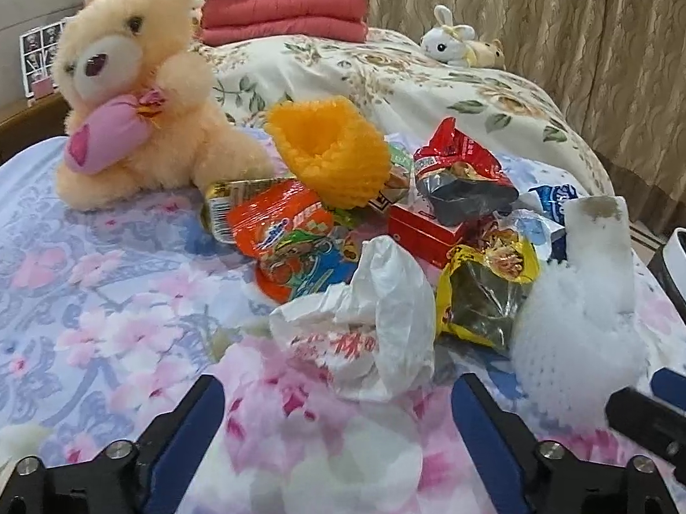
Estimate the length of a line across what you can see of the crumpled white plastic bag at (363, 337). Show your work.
True size ≈ 5.7 cm
Edges: (325, 366), (432, 287)
Size in pixels = √((432 - 325)² + (366 - 287)²) = 133 px
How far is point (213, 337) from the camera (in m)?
0.18
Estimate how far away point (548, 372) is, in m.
0.14
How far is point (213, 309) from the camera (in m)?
0.19
